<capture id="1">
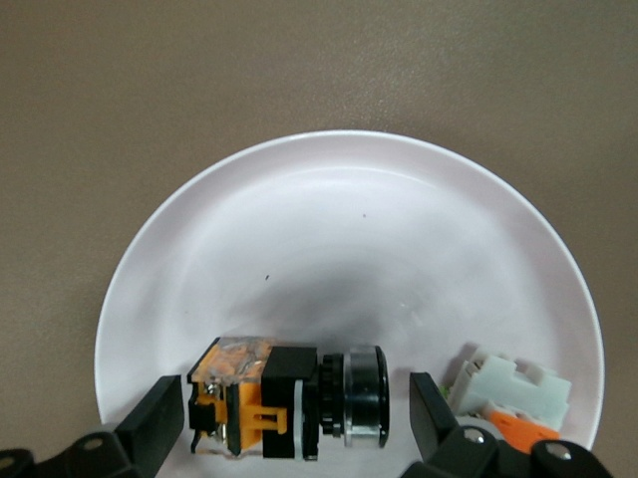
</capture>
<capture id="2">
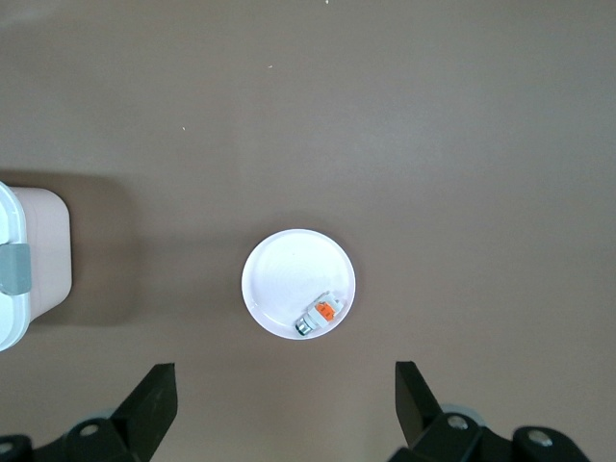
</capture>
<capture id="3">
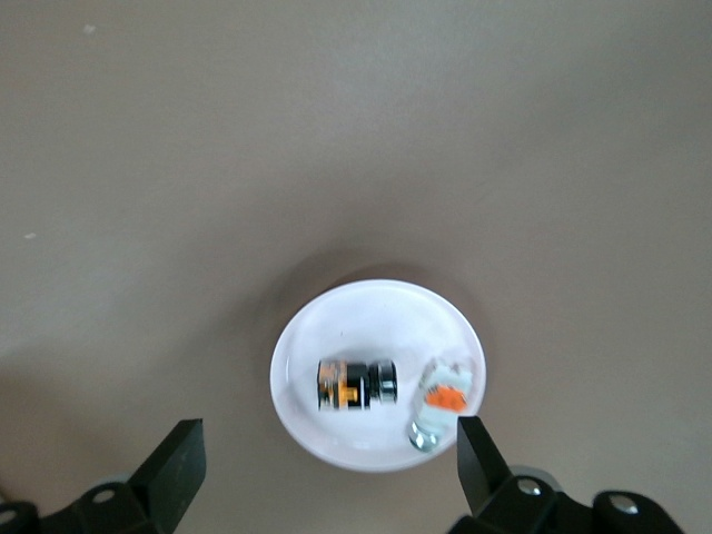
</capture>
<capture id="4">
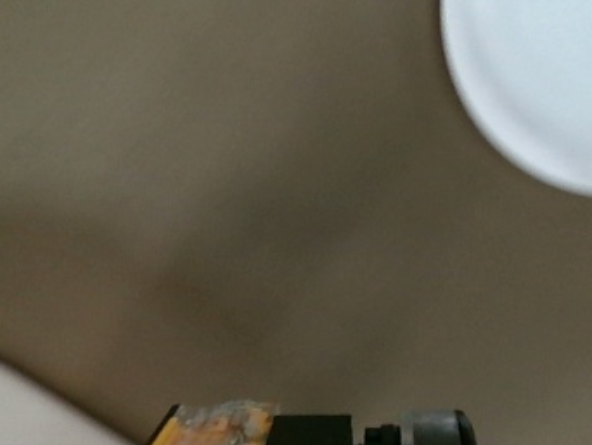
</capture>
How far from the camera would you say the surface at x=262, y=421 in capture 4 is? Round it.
About 6 inches from the camera.

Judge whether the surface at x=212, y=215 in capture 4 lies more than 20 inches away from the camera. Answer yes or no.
no

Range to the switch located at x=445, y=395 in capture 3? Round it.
That's 14 inches.

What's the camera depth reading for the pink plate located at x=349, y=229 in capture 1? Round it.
Somewhere near 6 inches.

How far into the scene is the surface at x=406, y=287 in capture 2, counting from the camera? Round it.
Close to 24 inches.

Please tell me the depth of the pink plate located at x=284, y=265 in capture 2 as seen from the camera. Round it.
I'd estimate 24 inches.

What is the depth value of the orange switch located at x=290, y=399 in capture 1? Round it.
Roughly 5 inches from the viewpoint.

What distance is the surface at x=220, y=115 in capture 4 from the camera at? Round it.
That's 13 inches.

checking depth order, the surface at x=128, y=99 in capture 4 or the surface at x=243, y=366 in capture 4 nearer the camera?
The surface at x=128, y=99 in capture 4 sits closer.

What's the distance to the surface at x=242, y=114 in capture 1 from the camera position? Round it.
Its depth is about 6 inches.

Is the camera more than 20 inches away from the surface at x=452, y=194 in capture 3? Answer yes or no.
no

